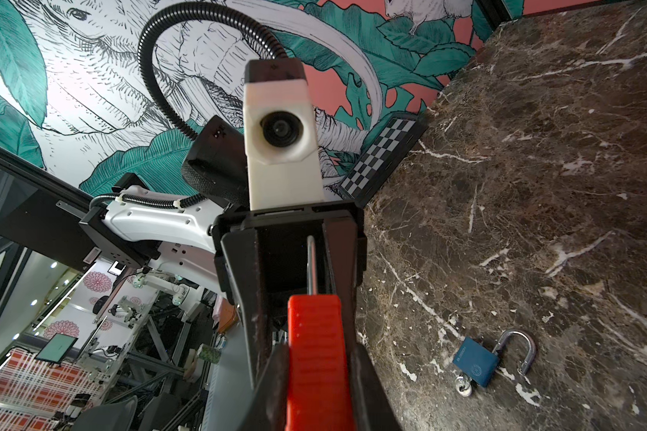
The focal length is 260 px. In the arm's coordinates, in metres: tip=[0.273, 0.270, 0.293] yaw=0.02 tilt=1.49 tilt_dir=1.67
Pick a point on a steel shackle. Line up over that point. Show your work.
Steel shackle: at (312, 265)
Where the gripper would land: (313, 357)
Error right in the picture ≈ -0.004 m
Error up in the picture ≈ 0.049 m
Picture right, in the arm's axes = (cos(yaw), sin(yaw)) = (cos(0.02), sin(0.02)) = (1.000, 0.020)
Picture up, in the arm's axes = (-sin(yaw), cos(yaw)) = (-0.020, 1.000)
Move = error right · picture right + error up · picture up = -0.004 · (1.000, 0.020) + 0.049 · (-0.020, 1.000) = (-0.005, 0.049) m
Target = tip + move = (0.273, 0.270) + (-0.005, 0.049) = (0.268, 0.319) m
Length of the move = √((-0.005)² + 0.049²) = 0.049 m
Already lined up (within 0.02 m)? 0.049 ≥ 0.02, so no
